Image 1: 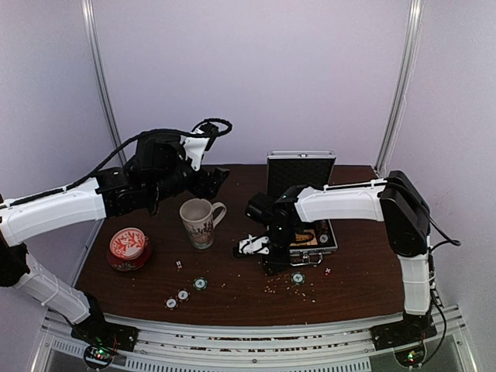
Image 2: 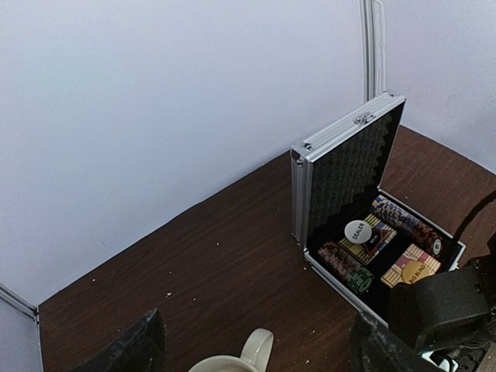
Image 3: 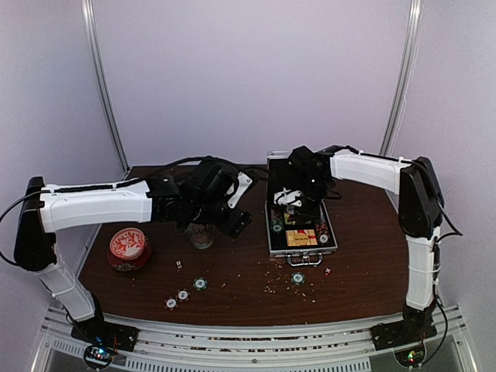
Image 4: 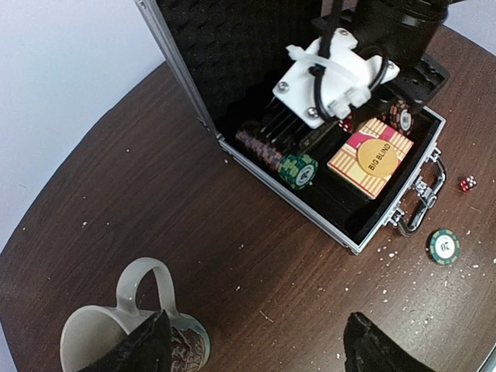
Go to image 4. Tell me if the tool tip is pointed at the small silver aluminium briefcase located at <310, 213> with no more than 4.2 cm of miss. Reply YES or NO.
NO
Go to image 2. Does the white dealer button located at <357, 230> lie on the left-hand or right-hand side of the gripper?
Right
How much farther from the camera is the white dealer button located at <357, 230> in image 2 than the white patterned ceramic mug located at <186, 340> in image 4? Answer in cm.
20.6 cm
